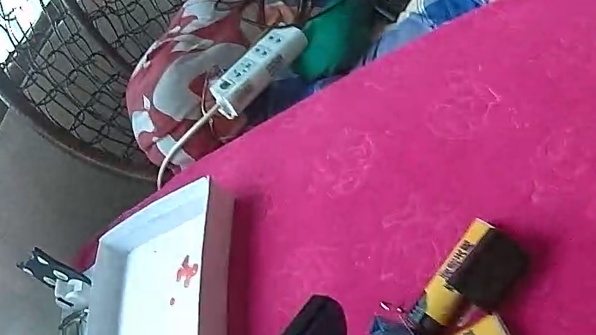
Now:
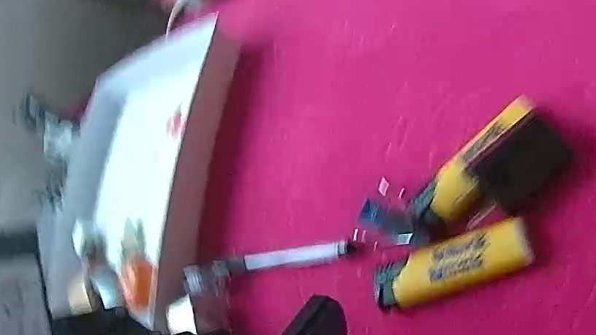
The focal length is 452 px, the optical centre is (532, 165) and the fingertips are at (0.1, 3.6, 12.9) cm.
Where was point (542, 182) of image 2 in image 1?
[509, 283]
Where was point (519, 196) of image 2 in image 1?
[492, 297]
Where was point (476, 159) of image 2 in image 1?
[454, 270]
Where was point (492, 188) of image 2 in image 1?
[471, 292]
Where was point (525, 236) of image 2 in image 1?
[504, 326]
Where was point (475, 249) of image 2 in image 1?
out of view
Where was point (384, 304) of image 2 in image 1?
out of view
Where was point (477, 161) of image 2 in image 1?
[455, 271]
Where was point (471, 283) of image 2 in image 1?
out of view
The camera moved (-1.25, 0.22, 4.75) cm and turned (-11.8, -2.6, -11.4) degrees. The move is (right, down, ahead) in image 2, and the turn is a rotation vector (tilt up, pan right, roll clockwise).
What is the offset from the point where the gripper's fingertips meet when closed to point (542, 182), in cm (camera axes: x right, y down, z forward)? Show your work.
Same point in image 1: (509, 283)
Lens distortion: too large to triangulate
Estimated depth ≈ 20.2 cm
Right of the camera = (x - centre x) · depth / focal length = (542 - 532) · 20.2 / 452 = 0.4 cm
Down from the camera = (y - centre y) · depth / focal length = (182 - 165) · 20.2 / 452 = 0.8 cm
From the fingertips = (right, down, depth) - fingertips = (0.4, 0.8, 20.2) - (0.1, 3.6, 12.9) = (0.3, -2.8, 7.3) cm
Is that point where the fingertips would close? no
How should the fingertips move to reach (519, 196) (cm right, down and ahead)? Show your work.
Same point in image 1: (492, 297)
Lens distortion: too large to triangulate
Estimated depth ≈ 20.0 cm
Right of the camera = (x - centre x) · depth / focal length = (519 - 532) · 20.0 / 452 = -0.6 cm
Down from the camera = (y - centre y) · depth / focal length = (196 - 165) · 20.0 / 452 = 1.4 cm
From the fingertips = (right, down, depth) - fingertips = (-0.6, 1.4, 20.0) - (0.1, 3.6, 12.9) = (-0.7, -2.2, 7.1) cm
Is that point where the fingertips would close? no
